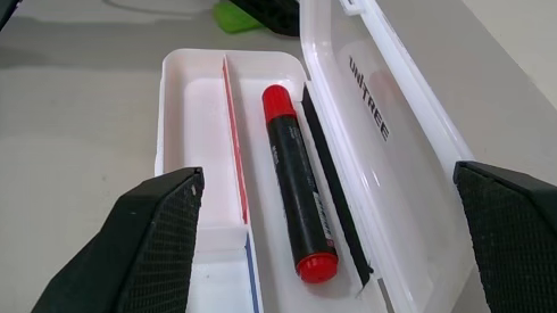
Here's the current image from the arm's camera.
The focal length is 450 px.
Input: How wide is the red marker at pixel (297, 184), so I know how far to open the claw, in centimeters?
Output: 1.7 cm
